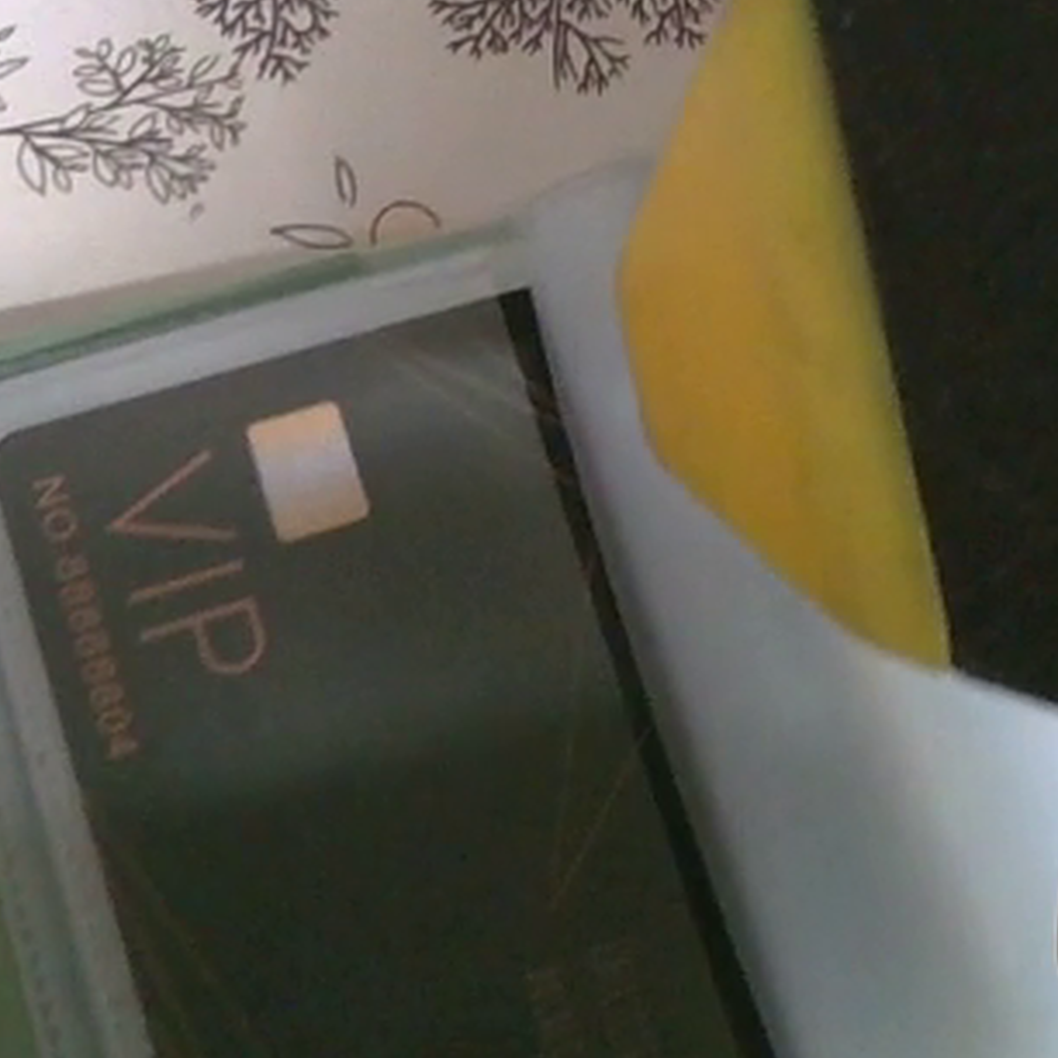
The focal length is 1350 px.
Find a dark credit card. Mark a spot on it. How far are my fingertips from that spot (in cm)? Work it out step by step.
Where the fingertips would meet: pixel (500, 868), depth ≈ 9.4 cm
Dark credit card: pixel (437, 976), depth ≈ 11.7 cm
Ahead = object depth - fingertip depth = 11.7 - 9.4 = 2.3 cm
Right of the fingertips ≈ -0.5 cm
Down from the fingertips ≈ 1.8 cm
Straight-line distance = sqrt(ahead^2 + right^2 + down^2) = sqrt(2.3^2 + (-0.5)^2 + 1.8^2) = 3.0 cm
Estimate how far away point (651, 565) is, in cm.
12.5
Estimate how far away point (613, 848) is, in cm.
12.1
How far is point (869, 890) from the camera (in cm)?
12.1
